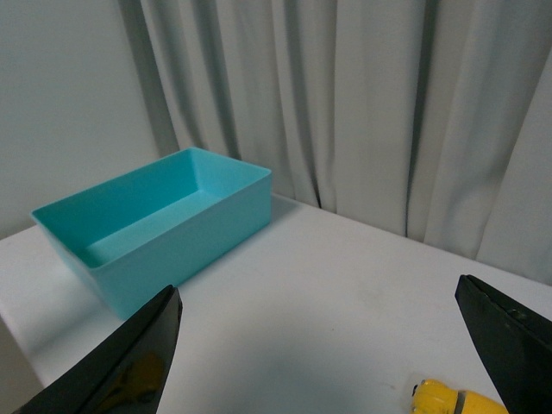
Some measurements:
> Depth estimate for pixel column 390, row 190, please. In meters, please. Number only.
0.538
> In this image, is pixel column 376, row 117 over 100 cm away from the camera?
No.
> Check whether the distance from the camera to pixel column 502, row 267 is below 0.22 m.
No.
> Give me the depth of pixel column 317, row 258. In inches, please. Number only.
21.8
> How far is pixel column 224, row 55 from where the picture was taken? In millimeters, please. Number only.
619
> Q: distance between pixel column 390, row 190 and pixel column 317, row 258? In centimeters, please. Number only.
15.7
